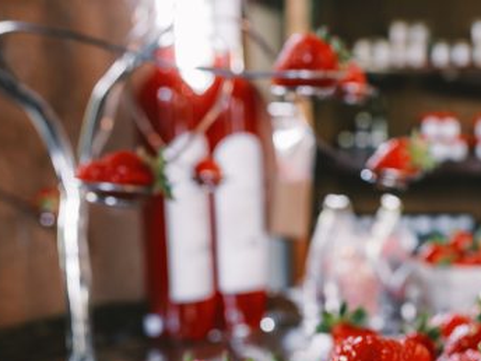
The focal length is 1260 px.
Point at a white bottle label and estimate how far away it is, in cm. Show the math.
Pixel: (188, 223)
Edges: (183, 135), (190, 301)
Size in pixels = sqrt((190 - 183)**2 + (301 - 135)**2) = 166 px
Physical size ~ 10.1 cm
Depth = focal length * physical size / size in pixels = 1260 * 10.1 / 166 = 76.7 cm
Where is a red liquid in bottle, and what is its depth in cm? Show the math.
Pixel: (223, 206)
Edges: (211, 329), (214, 77)
Size in pixels = sqrt((214 - 211)**2 + (329 - 77)**2) = 252 px
Physical size ~ 15.7 cm
Depth = focal length * physical size / size in pixels = 1260 * 15.7 / 252 = 78.5 cm
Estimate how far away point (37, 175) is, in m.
0.764
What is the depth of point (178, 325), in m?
0.777
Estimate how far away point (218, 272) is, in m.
0.793
